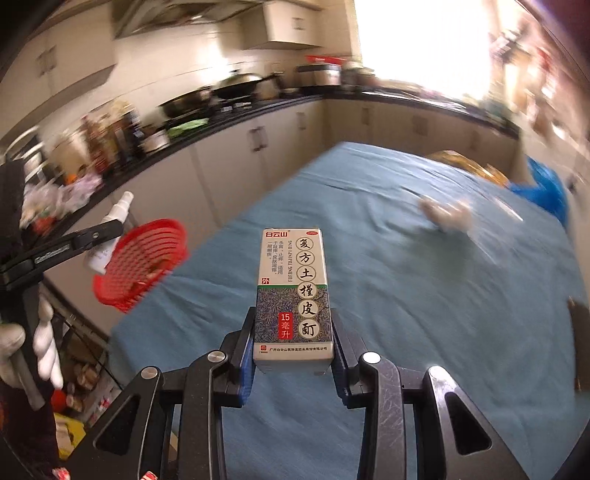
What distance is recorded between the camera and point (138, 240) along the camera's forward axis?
1.313ft

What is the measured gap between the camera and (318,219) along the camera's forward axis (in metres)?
0.33

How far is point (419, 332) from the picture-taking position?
0.19 metres

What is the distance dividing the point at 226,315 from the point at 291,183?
0.951 feet

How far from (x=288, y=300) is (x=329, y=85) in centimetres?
180.8

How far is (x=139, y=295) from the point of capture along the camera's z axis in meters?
0.26

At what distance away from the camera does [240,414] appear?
6.15 inches

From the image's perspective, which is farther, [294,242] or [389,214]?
[389,214]

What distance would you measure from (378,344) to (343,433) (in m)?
0.09

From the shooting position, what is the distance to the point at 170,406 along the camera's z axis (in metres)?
0.06

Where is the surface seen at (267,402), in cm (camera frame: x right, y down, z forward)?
(-2.0, 12.6, 16.4)

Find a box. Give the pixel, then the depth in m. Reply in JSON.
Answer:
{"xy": [292, 295], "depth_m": 0.105}

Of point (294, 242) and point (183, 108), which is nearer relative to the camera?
point (294, 242)

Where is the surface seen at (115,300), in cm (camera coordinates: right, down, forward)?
(-26.0, 6.7, 25.6)

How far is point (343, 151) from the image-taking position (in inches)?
21.12

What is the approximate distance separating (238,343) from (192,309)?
183 millimetres

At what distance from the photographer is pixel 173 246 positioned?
430 millimetres

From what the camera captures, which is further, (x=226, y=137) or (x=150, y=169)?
(x=226, y=137)

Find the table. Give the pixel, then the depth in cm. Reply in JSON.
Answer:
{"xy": [405, 295], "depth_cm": 22.4}
